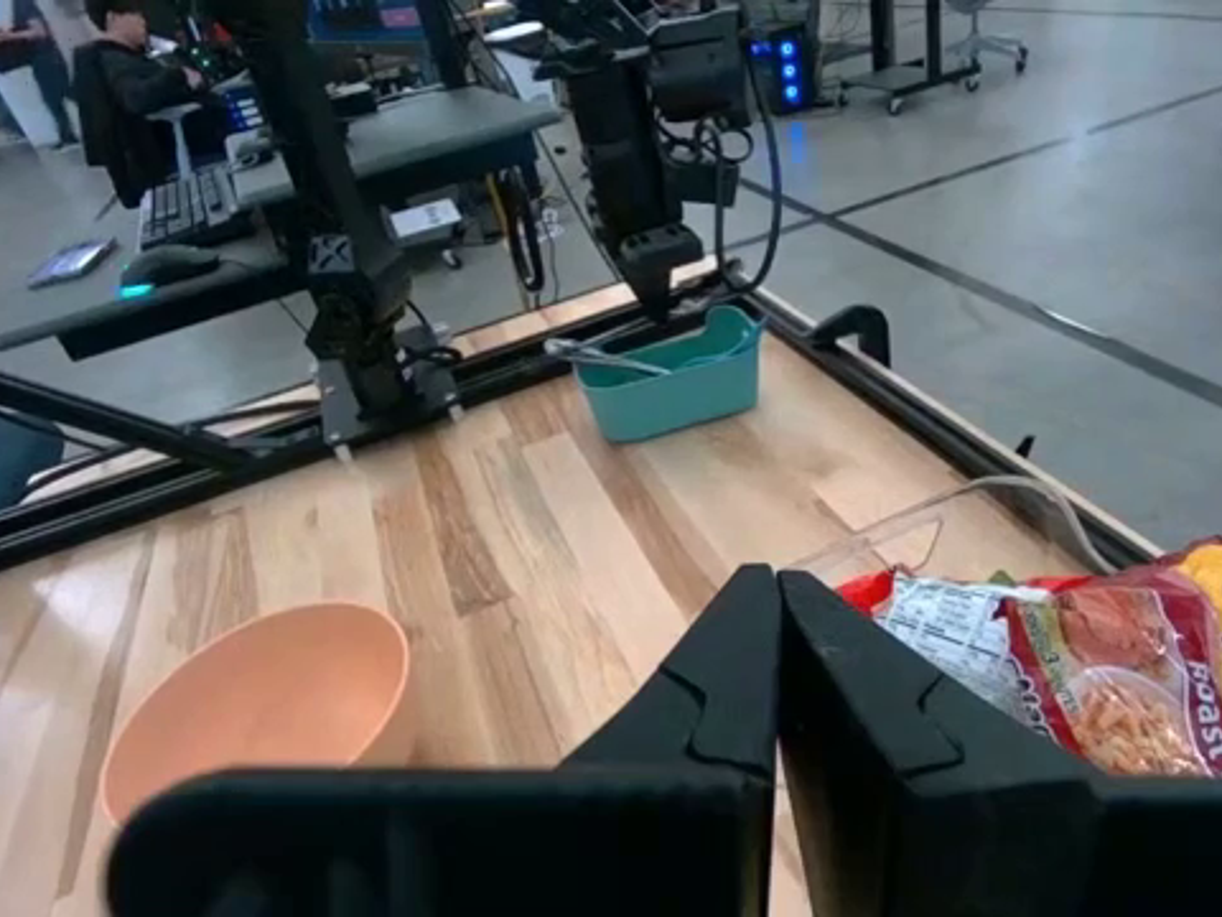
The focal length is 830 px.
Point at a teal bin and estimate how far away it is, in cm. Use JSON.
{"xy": [645, 406], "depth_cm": 67.5}
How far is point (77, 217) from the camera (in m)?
4.10
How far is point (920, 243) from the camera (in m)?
3.15
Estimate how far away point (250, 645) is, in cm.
46.5
